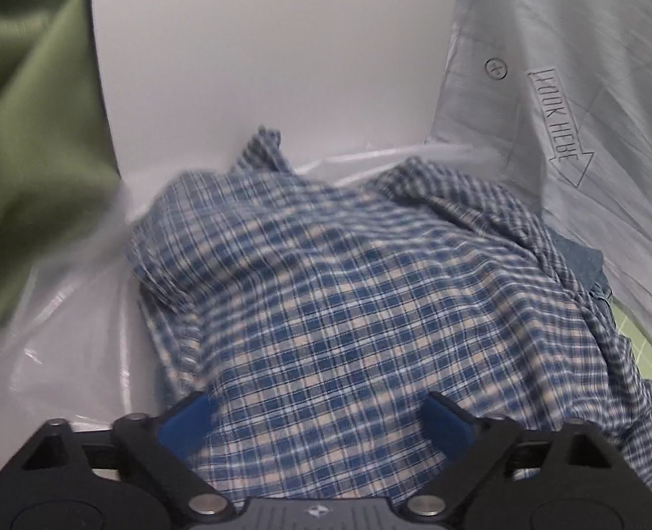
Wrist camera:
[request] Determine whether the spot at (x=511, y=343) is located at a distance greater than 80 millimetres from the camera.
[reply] Yes.
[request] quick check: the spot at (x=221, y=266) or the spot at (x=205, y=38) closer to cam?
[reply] The spot at (x=221, y=266).
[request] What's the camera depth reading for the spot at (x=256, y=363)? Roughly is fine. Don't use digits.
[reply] One hundred forty-nine millimetres.
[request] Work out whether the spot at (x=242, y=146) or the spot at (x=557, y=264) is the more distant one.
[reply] The spot at (x=242, y=146).
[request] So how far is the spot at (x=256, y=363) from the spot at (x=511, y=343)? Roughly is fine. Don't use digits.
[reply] One hundred twenty-one millimetres.
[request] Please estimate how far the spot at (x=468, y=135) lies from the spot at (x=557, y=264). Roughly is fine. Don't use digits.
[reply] Two hundred seventy-three millimetres.
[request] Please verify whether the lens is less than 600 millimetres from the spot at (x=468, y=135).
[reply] Yes.
